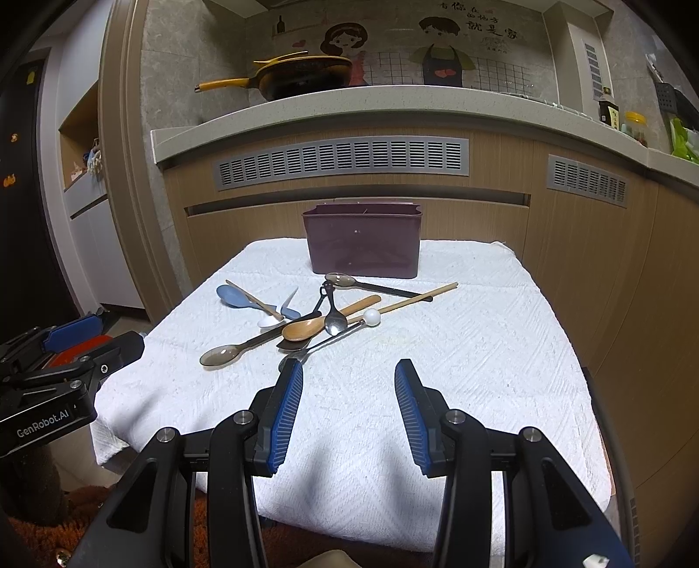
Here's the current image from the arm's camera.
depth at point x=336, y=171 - 20.5 inches.
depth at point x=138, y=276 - 24.8 inches.
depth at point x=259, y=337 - 12.1 inches.
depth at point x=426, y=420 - 3.0 inches.
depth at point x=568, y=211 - 17.3 inches.
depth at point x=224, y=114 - 30.8 inches.
